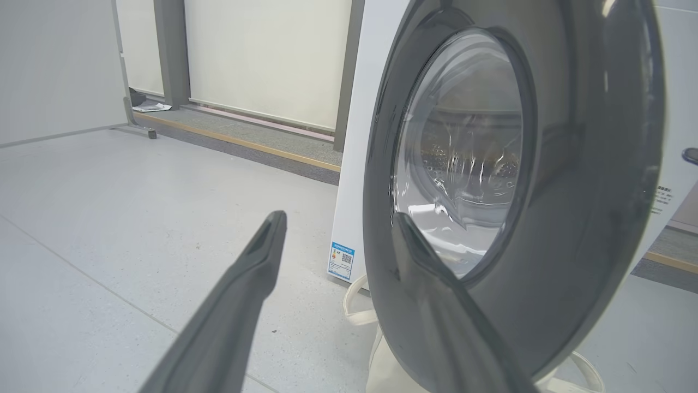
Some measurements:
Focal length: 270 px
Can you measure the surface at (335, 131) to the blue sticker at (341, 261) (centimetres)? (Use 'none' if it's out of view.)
105.9 centimetres

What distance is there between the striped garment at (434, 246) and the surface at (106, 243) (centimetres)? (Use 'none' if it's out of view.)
none

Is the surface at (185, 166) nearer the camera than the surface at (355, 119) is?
no

